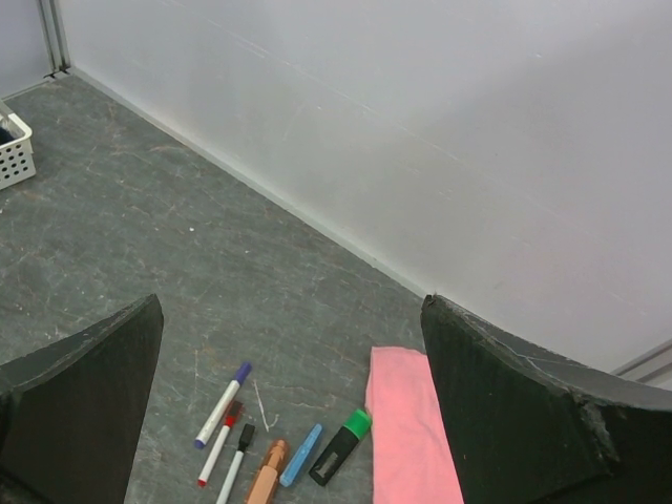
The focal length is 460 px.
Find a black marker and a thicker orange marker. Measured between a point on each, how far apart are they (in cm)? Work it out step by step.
Black marker: pixel (334, 452), depth: about 55.6 cm
Thicker orange marker: pixel (269, 467), depth: about 53.0 cm
Gap in the image plane: about 7.9 cm
Depth gap = 55.6 - 53.0 = 2.6 cm
Distance = sqrt(gap in the image plane^2 + depth gap^2) = sqrt(7.9^2 + 2.6^2) = 8.3 cm
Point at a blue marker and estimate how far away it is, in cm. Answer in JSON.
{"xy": [302, 454], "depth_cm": 53.8}
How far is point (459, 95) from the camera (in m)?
0.56
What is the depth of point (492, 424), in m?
0.10
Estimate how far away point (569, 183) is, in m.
0.55
